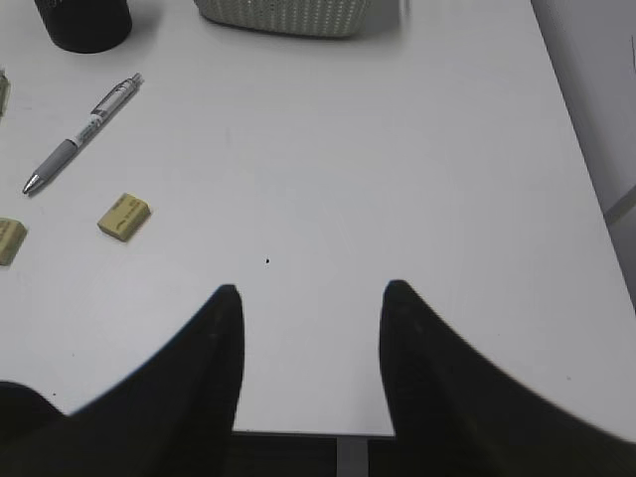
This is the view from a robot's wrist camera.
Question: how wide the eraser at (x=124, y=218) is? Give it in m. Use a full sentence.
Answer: The true width of the eraser at (x=124, y=218) is 0.033 m.

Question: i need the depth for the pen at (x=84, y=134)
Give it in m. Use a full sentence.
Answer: The pen at (x=84, y=134) appears at a camera distance of 0.390 m.

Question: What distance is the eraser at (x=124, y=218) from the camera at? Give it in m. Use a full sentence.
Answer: Looking through the camera, the eraser at (x=124, y=218) is about 0.351 m away.

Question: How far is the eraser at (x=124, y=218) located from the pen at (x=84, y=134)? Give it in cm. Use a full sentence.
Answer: The eraser at (x=124, y=218) and the pen at (x=84, y=134) are 9.0 cm apart.

